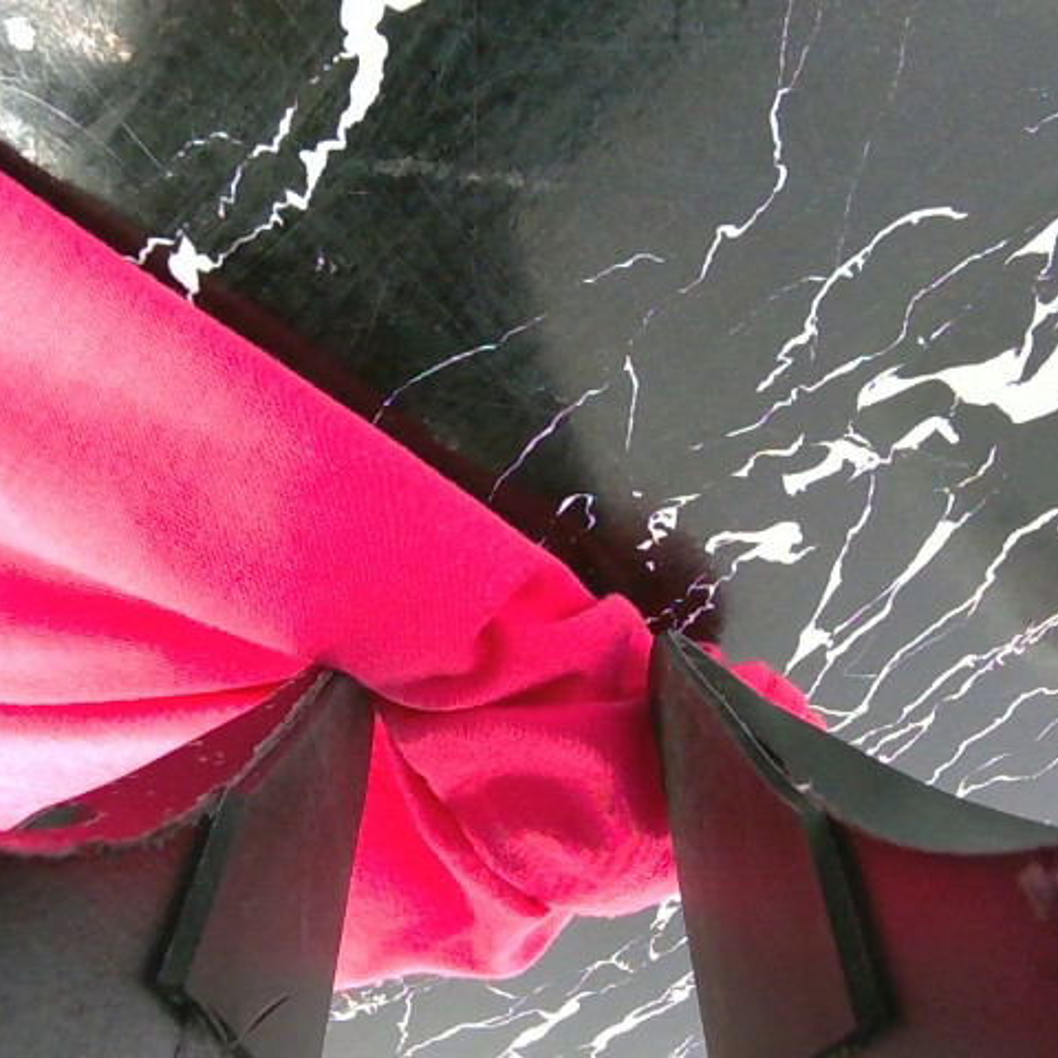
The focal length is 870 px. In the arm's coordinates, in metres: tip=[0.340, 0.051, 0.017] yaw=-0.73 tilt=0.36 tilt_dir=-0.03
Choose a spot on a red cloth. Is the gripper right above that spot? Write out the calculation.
Red cloth: at (91, 523)
Spot straight below the gripper: (507, 651)
Gap right in the image ~ -0.057 m
Gap up in the image ~ 0.039 m
Image right, in the arm's axes = (cos(yaw), sin(yaw)) = (cos(-0.73), sin(-0.73)) = (0.745, -0.667)
Image up, in the arm's axes = (-sin(yaw), cos(yaw)) = (0.667, 0.745)
Move = gap right * image right + gap up * image up = -0.057 * (0.745, -0.667) + 0.039 * (0.667, 0.745) = (-0.016, 0.067) m
Target = tip + move = (0.340, 0.051) + (-0.016, 0.067) = (0.324, 0.118) m
Length of the move = sqrt((-0.016)**2 + 0.067**2) = 0.069 m
Lined up (within 0.02 m)? 0.069 >= 0.02, so no
